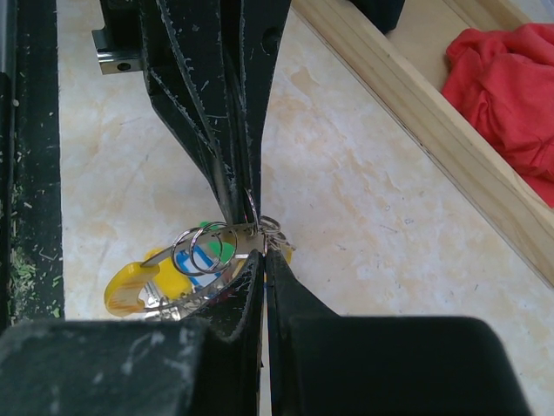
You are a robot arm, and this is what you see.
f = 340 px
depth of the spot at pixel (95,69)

327 mm.

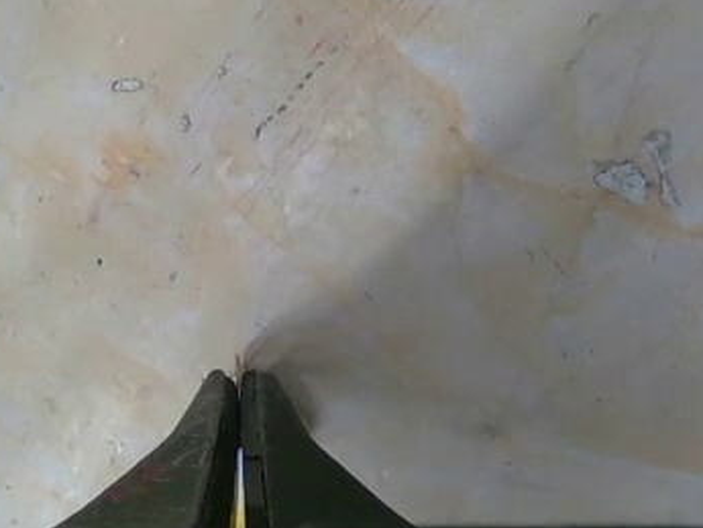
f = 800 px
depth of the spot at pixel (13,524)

192 mm.

